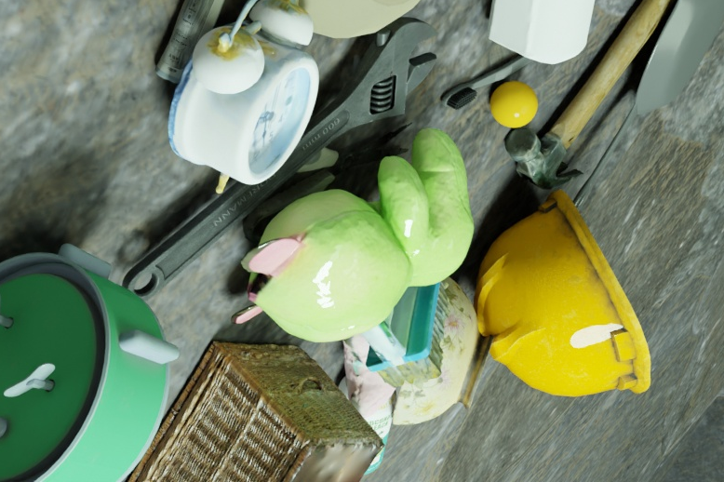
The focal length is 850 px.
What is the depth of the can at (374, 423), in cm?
80.5
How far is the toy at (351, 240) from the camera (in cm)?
60.5
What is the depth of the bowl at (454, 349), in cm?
79.8
